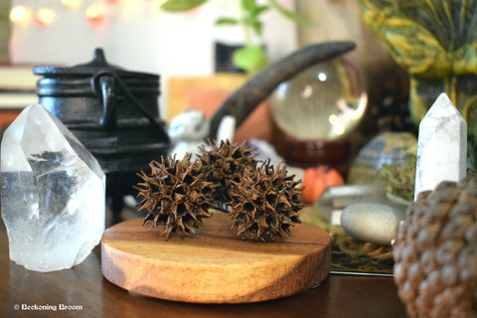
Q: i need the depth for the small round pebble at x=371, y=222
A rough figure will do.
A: 16 inches
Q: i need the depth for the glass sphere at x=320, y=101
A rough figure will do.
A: 24 inches
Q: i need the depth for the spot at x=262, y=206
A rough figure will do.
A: 14 inches
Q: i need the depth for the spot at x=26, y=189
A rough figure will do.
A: 14 inches
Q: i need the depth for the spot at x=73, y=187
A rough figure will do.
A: 15 inches
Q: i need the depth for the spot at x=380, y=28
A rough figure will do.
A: 20 inches
